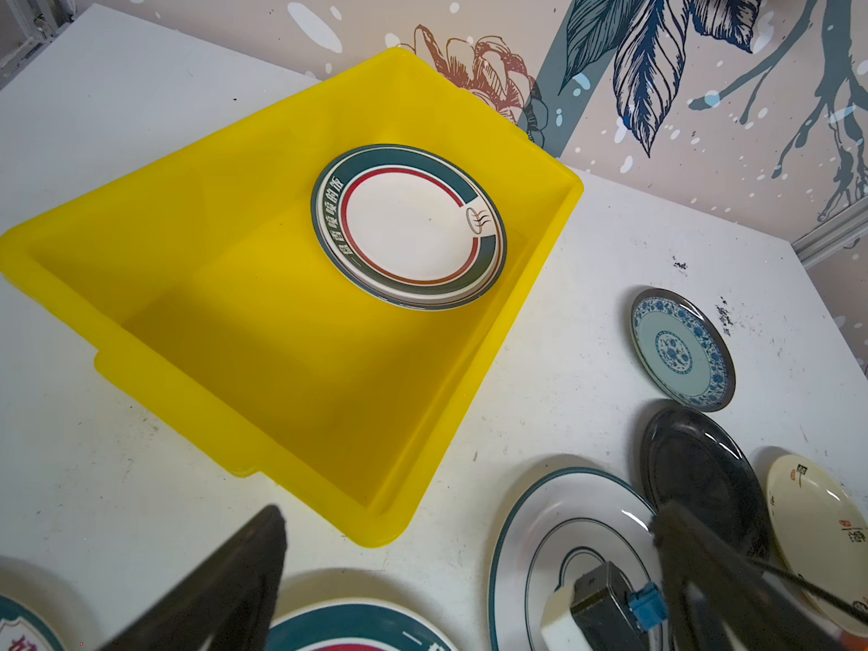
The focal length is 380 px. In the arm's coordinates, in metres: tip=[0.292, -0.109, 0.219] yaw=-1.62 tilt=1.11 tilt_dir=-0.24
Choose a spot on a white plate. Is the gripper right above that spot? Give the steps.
White plate: pixel (567, 532)
Where the gripper would land: (355, 561)
Offset right in the picture ≈ 0.164 m
Offset up in the picture ≈ 0.021 m
Picture right, in the arm's axes = (cos(yaw), sin(yaw)) = (cos(-1.62), sin(-1.62)) = (-0.049, -0.999)
Picture up, in the arm's axes = (-sin(yaw), cos(yaw)) = (0.999, -0.049)
Move = offset right · picture right + offset up · picture up = 0.164 · (-0.049, -0.999) + 0.021 · (0.999, -0.049) = (0.013, -0.165) m
Goal = tip + move = (0.292, -0.109) + (0.013, -0.165) = (0.305, -0.274) m
Length of the move = √(0.013² + (-0.165)²) = 0.166 m
Lined up (within 0.02 m)? 0.166 ≥ 0.02, so no
